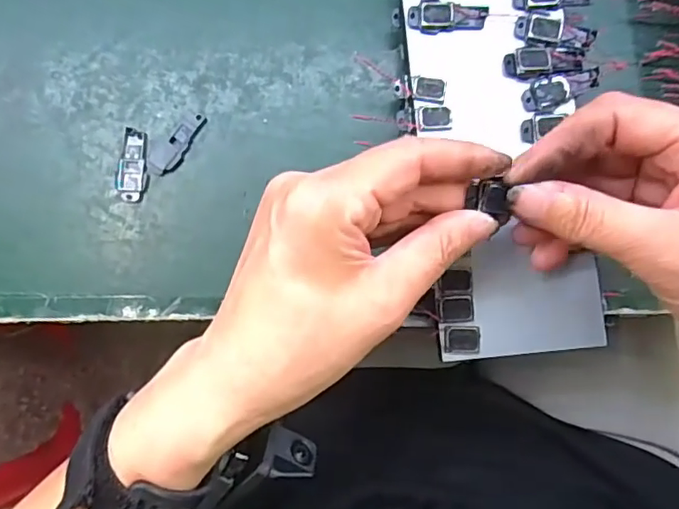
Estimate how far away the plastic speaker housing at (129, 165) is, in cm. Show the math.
Endpoints: (140, 131), (126, 202)
Actual size ≈ 4.0 cm
Apparent size = √((140 − 126)² + (202 − 131)²) = 72 px
Focal length ≈ 570 px
Distance from the camera = focal length × actual size ÷ apparent size = 570 × 4.0 ÷ 72 = 31.7 cm
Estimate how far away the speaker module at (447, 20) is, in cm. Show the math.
Endpoints: (407, 16), (487, 16)
Actual size ≈ 4.1 cm
Apparent size = 487 − 407 = 80 px
Distance from the camera = focal length × actual size ÷ apparent size = 570 × 4.1 ÷ 80 = 29.2 cm
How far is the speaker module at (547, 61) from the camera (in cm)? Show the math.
Endpoints: (502, 67), (582, 54)
Actual size ≈ 4.1 cm
Apparent size = √((582 − 502)² + (67 − 54)²) = 81 px
Distance from the camera = focal length × actual size ÷ apparent size = 570 × 4.1 ÷ 81 = 28.9 cm
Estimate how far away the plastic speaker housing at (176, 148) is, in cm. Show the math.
Endpoints: (146, 164), (207, 122)
Actual size ≈ 4.1 cm
Apparent size = √((207 − 146)² + (164 − 122)²) = 74 px
Distance from the camera = focal length × actual size ÷ apparent size = 570 × 4.1 ÷ 74 = 31.6 cm
